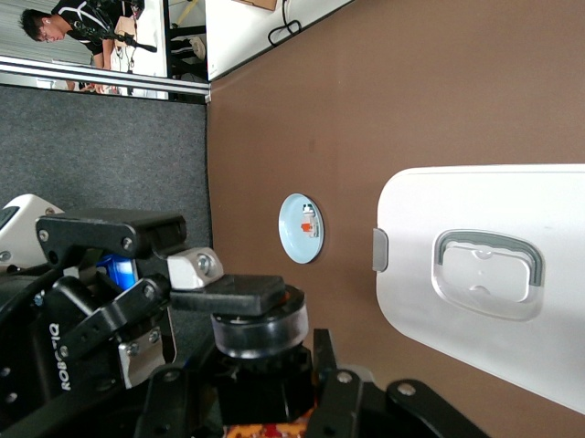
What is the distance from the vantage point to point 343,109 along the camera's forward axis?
78.4cm

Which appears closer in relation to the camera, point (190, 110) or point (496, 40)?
point (496, 40)

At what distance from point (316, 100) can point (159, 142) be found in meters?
0.762

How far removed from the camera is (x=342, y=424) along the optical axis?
0.088 m

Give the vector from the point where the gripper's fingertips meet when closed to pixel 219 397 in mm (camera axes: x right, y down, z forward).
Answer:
(-16, 3, -40)

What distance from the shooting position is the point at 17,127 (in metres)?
1.138

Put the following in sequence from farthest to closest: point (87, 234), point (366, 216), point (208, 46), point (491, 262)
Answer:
point (208, 46) → point (366, 216) → point (491, 262) → point (87, 234)

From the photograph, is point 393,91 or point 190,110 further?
point 190,110

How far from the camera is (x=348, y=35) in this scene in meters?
0.752

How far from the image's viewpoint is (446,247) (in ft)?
1.445

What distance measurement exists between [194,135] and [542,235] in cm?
130.4

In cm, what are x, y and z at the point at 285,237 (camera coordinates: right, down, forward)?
(-2.5, 4.8, 98.8)

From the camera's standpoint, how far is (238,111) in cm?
119.9

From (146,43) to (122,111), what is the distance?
3.663 ft

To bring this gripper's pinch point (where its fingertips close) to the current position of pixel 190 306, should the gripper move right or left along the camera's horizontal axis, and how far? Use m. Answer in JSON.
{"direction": "left", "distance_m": 0.025}

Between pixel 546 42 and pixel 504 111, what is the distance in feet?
0.310

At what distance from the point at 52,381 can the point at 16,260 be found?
87 mm

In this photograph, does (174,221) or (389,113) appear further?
(389,113)

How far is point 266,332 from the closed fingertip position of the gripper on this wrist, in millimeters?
51

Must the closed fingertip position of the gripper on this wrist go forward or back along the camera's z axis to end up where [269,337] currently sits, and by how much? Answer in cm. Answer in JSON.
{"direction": "back", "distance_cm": 4.5}

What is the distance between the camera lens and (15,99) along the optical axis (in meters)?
1.129

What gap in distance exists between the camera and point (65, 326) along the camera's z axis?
0.473 feet

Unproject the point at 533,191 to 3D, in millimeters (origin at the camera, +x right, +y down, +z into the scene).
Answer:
(244, -30, 358)

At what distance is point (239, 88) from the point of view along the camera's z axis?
3.871 feet

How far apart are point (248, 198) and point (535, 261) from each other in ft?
3.042

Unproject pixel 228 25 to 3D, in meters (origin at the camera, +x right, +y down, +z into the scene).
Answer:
(-0.225, -0.669, 1.200)

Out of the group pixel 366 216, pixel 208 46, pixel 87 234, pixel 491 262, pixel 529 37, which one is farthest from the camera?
pixel 208 46
